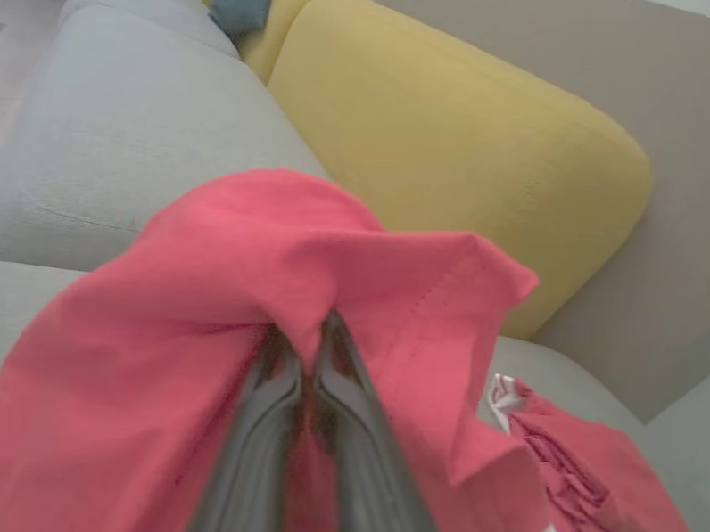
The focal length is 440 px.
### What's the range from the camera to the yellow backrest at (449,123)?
I'd say 746 mm.

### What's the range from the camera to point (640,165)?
I'd say 698 mm.

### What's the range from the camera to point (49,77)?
I'd say 685 mm.

